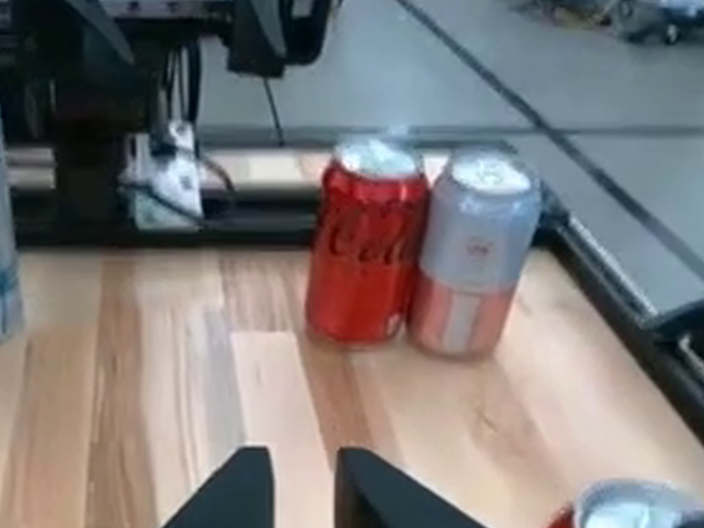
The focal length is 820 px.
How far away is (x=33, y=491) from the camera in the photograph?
1.291 feet

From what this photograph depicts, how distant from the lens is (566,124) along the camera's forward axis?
134.27 inches

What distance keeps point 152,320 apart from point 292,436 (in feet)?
0.460

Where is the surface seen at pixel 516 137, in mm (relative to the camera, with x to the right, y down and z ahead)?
(593, -461, 3213)

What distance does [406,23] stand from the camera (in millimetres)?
4369

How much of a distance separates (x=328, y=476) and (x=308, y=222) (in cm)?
25.4

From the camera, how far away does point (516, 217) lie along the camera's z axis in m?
0.497

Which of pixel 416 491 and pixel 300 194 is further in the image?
pixel 300 194

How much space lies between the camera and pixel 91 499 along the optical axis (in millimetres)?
397

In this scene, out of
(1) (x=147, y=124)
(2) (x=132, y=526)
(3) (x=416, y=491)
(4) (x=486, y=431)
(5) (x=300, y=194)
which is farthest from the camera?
(5) (x=300, y=194)

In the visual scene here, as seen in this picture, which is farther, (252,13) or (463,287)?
(463,287)

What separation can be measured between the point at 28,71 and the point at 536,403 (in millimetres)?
347

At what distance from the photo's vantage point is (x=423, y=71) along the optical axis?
377.7 centimetres

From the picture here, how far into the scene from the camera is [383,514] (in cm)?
8.3

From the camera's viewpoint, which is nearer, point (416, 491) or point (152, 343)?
point (416, 491)

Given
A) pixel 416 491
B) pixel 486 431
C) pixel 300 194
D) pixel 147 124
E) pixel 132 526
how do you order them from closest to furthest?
pixel 416 491
pixel 132 526
pixel 486 431
pixel 147 124
pixel 300 194

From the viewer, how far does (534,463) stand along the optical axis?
1.535 ft

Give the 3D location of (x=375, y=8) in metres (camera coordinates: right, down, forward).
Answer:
(0.105, -1.348, 4.565)

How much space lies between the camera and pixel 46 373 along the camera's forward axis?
475 mm

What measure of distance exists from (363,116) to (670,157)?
1.121 m

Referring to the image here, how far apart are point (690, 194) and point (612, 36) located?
1879 millimetres

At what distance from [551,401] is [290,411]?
0.163 m

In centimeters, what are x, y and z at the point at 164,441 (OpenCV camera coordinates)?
(-10.4, 9.8, 43.9)
